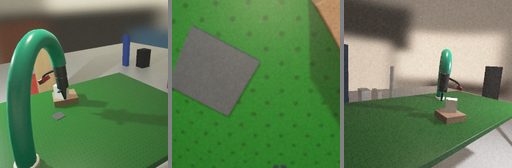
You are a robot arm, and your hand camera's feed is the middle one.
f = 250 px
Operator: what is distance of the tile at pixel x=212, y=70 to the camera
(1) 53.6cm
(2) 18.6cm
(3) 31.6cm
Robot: (2) 18.6cm
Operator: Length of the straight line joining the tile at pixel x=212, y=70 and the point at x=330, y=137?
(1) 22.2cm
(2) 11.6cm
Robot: (2) 11.6cm
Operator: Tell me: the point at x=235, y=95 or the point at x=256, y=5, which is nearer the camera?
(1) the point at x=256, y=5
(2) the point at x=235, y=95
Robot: (1) the point at x=256, y=5
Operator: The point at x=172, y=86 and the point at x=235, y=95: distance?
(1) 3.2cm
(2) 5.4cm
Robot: (2) 5.4cm
